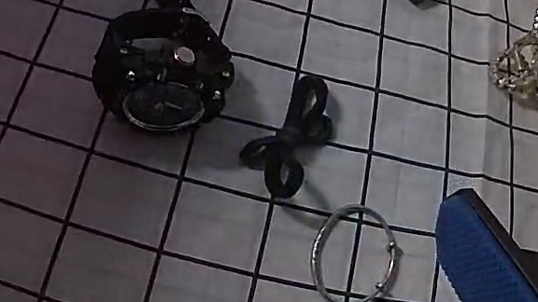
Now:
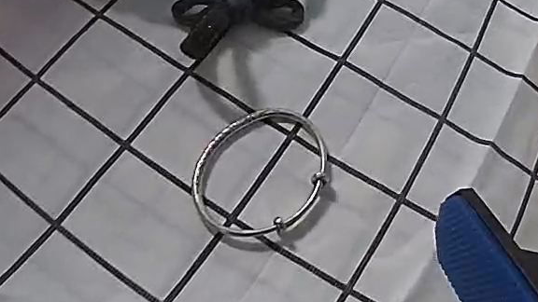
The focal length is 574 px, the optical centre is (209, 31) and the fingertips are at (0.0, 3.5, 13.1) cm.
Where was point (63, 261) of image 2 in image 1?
out of view
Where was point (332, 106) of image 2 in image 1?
[376, 189]
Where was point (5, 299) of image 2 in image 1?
out of view
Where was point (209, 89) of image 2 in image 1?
[292, 209]
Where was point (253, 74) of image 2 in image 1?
[316, 185]
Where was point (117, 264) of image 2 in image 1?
out of view
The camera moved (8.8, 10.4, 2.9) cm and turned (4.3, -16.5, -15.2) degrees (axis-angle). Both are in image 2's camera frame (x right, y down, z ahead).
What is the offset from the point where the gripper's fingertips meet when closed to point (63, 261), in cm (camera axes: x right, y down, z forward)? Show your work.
Match in image 1: out of view, so can't triangulate
Depth by eye ≈ 17.7 cm
Right of the camera ≈ -4.9 cm
Down from the camera ≈ 7.7 cm
Offset = (right, down, depth) - fingertips = (-4.9, 7.7, 17.7) - (0.0, 3.5, 13.1) = (-4.9, 4.2, 4.6) cm
If I closed now, would that point be between the fingertips? no
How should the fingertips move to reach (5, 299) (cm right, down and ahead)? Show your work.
Match in image 1: out of view, so can't triangulate
Depth by eye ≈ 16.8 cm
Right of the camera ≈ -6.8 cm
Down from the camera ≈ 9.0 cm
Offset = (right, down, depth) - fingertips = (-6.8, 9.0, 16.8) - (0.0, 3.5, 13.1) = (-6.8, 5.5, 3.7) cm
If I closed now, would that point be between the fingertips? no
